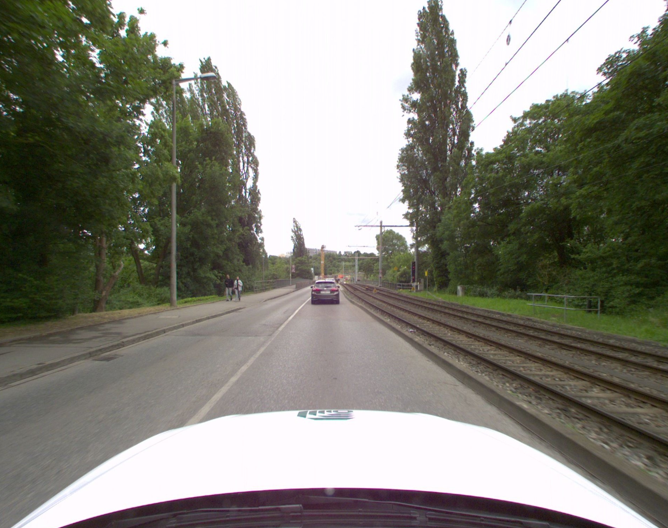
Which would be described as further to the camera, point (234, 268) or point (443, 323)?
point (234, 268)

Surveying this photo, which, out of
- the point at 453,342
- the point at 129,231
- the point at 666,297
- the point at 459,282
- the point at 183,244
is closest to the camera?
the point at 453,342

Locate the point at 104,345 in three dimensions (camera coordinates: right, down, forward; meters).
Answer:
(-5.12, 1.78, 7.31)

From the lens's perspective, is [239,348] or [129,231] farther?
[129,231]

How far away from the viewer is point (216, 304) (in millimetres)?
19428

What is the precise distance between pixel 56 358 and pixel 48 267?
6.52 m

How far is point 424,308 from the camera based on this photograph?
21.1 m

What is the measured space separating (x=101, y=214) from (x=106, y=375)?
4847 mm

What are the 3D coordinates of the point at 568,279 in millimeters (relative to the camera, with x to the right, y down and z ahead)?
(13839, 944, 20802)

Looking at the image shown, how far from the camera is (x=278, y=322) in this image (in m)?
12.3

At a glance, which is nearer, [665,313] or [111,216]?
[111,216]

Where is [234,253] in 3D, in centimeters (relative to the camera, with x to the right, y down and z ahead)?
(-1103, -110, 3711)

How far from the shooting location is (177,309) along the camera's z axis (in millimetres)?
15096

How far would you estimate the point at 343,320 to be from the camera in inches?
495

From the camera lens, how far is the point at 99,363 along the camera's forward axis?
6.33 meters

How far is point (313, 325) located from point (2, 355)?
305 inches

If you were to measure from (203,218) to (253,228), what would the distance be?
19.8m

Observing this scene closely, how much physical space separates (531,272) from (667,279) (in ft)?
24.7

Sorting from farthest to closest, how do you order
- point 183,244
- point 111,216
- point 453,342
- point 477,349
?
point 183,244 → point 453,342 → point 477,349 → point 111,216

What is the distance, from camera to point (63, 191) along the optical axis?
7.85 meters

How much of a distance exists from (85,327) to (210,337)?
3.89 m

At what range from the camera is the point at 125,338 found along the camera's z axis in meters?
8.31

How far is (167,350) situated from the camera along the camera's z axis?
7498 mm
